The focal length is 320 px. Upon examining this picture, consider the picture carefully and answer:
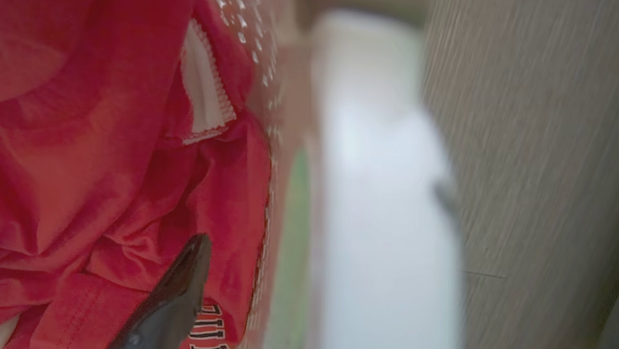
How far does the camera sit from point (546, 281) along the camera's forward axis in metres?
0.21

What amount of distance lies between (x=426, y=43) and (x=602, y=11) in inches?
3.03

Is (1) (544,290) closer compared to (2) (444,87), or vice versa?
(2) (444,87)

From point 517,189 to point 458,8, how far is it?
9.3cm

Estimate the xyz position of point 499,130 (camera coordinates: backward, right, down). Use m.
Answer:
(-0.167, 0.091, -0.021)

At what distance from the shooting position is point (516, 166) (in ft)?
0.56

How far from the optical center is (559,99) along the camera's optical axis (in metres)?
0.16

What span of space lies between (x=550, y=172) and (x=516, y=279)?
71mm

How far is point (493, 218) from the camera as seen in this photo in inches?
7.04

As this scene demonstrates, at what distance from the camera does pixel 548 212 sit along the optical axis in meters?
0.18

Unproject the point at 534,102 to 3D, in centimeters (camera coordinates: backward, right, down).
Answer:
(-16.4, 10.6, -3.4)

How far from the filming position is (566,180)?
17.3 cm

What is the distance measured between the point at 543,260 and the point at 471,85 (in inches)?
4.53

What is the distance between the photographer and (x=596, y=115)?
0.541 ft

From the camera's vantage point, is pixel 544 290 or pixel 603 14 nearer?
pixel 603 14

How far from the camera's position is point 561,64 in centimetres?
16.0
